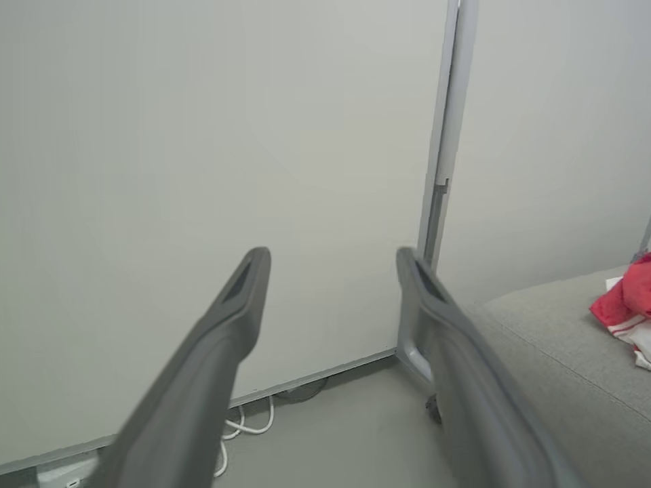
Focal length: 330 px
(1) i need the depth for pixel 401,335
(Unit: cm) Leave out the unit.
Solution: 82.6
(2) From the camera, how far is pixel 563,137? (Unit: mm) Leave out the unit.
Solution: 843
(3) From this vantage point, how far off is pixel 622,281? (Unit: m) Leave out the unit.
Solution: 0.431
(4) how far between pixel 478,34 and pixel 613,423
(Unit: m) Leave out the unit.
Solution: 0.687
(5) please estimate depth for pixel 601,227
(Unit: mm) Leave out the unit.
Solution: 1084
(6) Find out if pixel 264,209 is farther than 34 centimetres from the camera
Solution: Yes.
